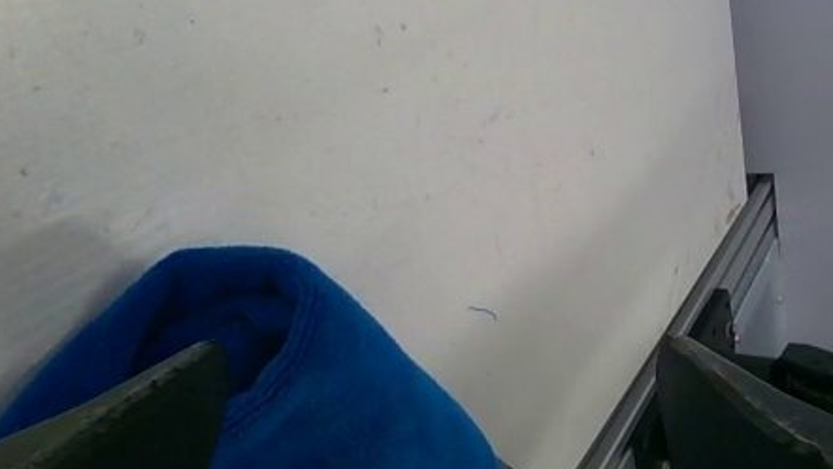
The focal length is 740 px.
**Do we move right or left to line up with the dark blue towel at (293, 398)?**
Left

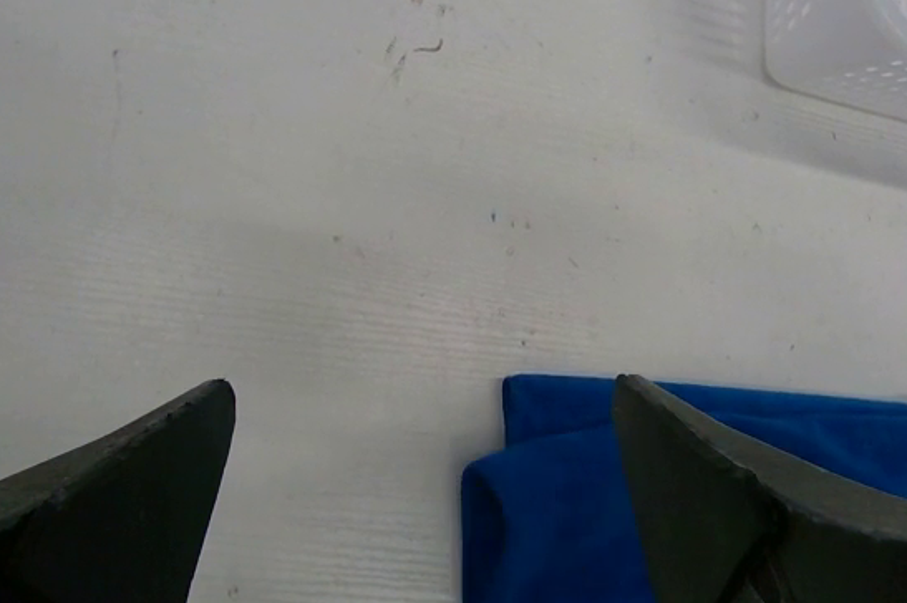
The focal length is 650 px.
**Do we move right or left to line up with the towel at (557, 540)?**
Right

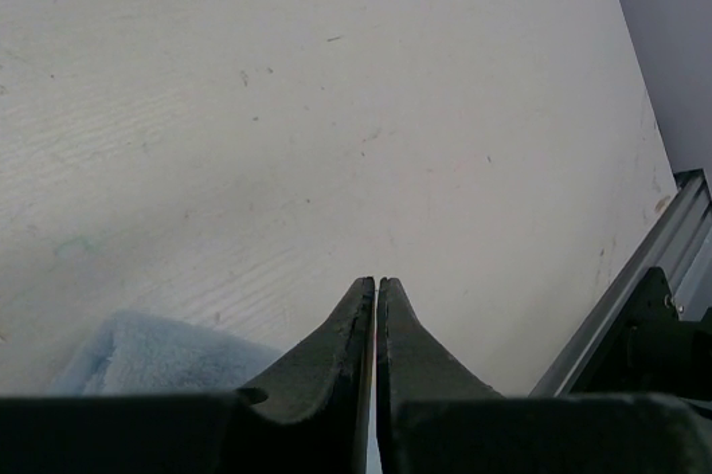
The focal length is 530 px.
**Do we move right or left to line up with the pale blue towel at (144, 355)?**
Left

